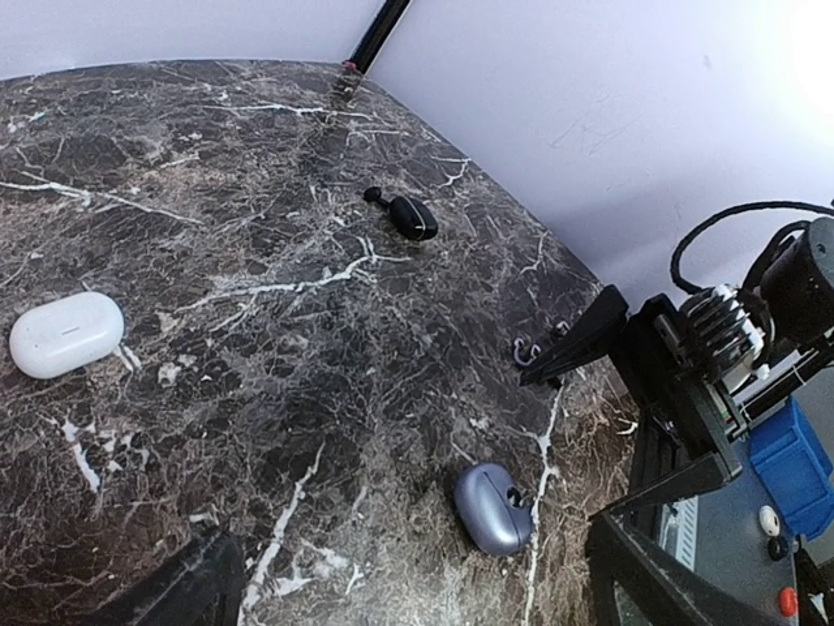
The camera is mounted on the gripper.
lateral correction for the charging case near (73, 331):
Left: 171 millimeters.
